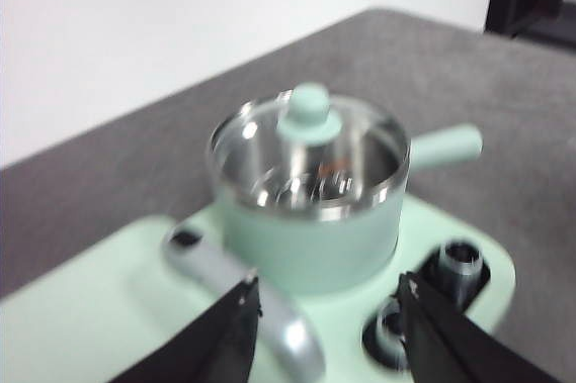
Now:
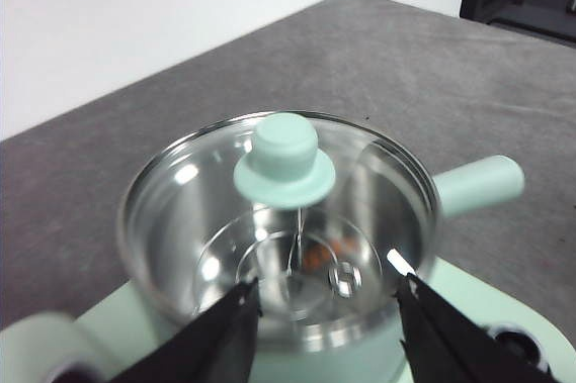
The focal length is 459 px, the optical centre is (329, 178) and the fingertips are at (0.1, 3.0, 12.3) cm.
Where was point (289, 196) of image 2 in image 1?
[311, 135]
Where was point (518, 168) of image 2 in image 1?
[478, 136]
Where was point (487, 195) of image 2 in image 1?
[452, 153]
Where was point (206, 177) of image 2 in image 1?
[259, 134]
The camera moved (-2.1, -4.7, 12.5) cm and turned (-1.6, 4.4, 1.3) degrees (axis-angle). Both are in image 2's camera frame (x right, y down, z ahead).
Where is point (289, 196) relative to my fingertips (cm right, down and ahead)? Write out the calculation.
Match in image 1: (311, 135)
Lens distortion: small
Corrected for the turn = (311, 135) rotated by (1.6, -4.4, -1.3) degrees = (274, 123)
Disparity in y = 123 - 196 = -73 px
Pixels from centre = 123 - 178 = -55 px
Depth = (focal length × move down - pixels from centre × move ahead) / disparity = (459 × (-4.7) - (-55) × 12.5) / (-73) = (-2157.3 - (-687.5)) / (-73) = -1469.8 / (-73) = 20.1 cm
Right of the camera = (x - centre x) × depth / focal length = (289 - 329) × 20.1 / 459 = -1.8 cm
Down from the camera = (y - centre y) × depth / focal length = (196 - 178) × 20.1 / 459 = 0.8 cm
Offset = (right, down, depth) - fingertips = (-1.8, 0.8, 20.1) - (0.1, 3.0, 12.3) = (-1.9, -2.2, 7.8) cm
Between the fingers? no
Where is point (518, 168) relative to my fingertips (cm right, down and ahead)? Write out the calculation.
Match in image 1: (478, 136)
Lens distortion: small
Corrected for the turn = (478, 136) rotated by (1.6, -4.4, -1.3) degrees = (439, 121)
Disparity in x = 439 - 518 = -79 px
Pixels from centre = 439 - 329 = 110 px
Depth = (focal length × move right - pixels from centre × move ahead) / disparity = (459 × (-2.1) - 110 × 12.5) / (-79) = (-963.9 - 1375) / (-79) = -2338.9 / (-79) = 29.6 cm
Right of the camera = (x - centre x) × depth / focal length = (518 - 329) × 29.6 / 459 = 12.2 cm
Down from the camera = (y - centre y) × depth / focal length = (168 - 178) × 29.6 / 459 = -0.6 cm
Offset = (right, down, depth) - fingertips = (12.2, -0.6, 29.6) - (0.1, 3.0, 12.3) = (12.1, -3.6, 17.3) cm
Between the fingers? no
